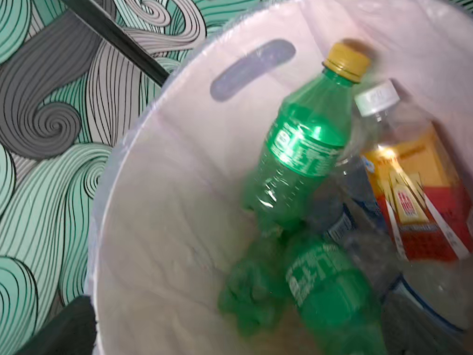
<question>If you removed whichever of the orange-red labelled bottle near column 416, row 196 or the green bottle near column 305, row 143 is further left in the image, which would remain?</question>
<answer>the orange-red labelled bottle</answer>
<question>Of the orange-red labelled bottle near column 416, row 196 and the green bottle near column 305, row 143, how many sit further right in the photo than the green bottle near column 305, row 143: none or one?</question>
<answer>one</answer>
